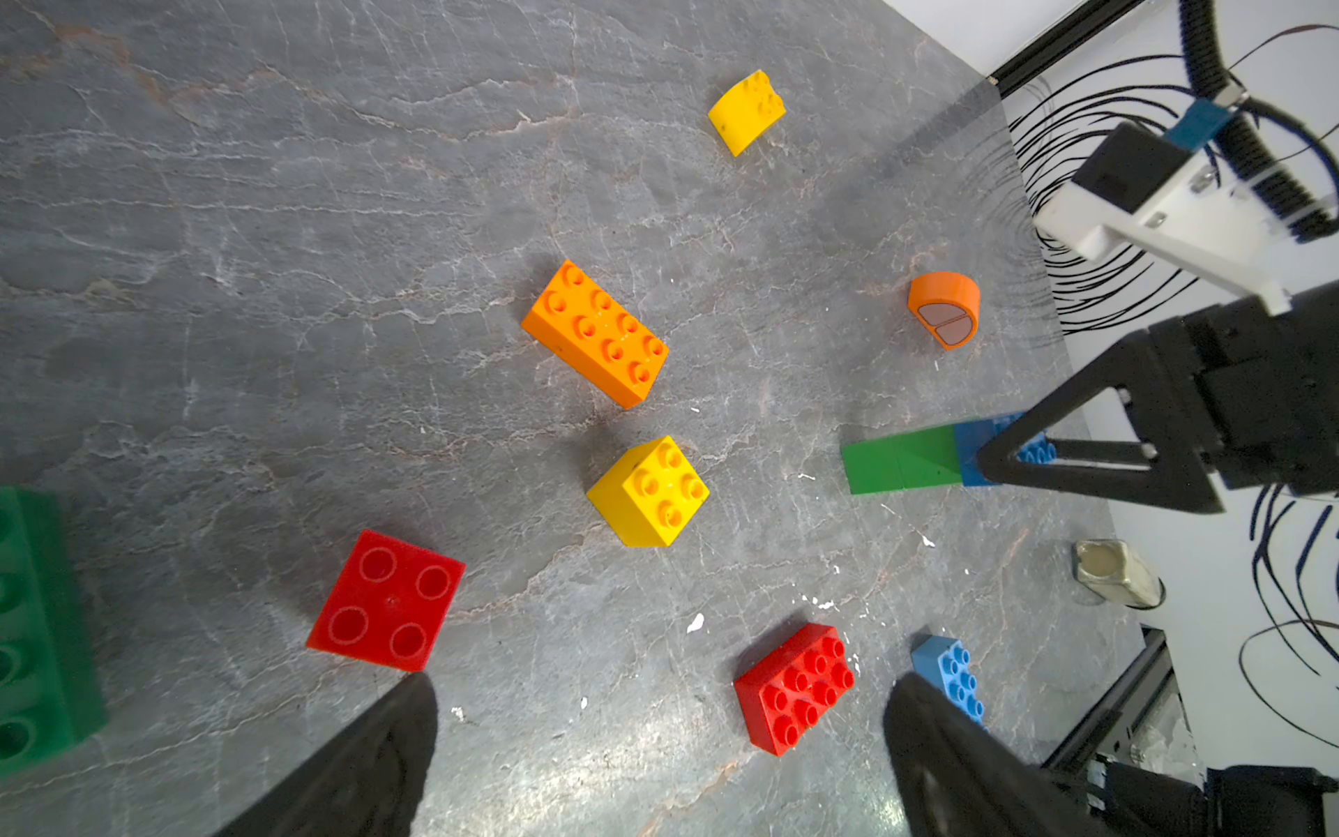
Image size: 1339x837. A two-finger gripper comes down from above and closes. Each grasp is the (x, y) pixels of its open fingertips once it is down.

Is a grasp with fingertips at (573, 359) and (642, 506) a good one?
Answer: No

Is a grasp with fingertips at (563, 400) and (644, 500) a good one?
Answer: No

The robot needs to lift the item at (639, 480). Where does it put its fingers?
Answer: [[630, 400], [646, 594]]

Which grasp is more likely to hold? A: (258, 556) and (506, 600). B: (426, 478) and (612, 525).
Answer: A

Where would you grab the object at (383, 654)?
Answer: [[301, 567], [466, 617]]

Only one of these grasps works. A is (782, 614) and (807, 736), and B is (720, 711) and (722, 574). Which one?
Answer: A

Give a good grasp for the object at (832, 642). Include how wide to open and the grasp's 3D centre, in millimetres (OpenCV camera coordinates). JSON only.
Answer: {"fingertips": [[769, 607], [796, 767]], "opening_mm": 76, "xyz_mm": [63, 130, 248]}

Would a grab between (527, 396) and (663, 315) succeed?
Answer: Yes

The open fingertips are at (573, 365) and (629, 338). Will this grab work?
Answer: No

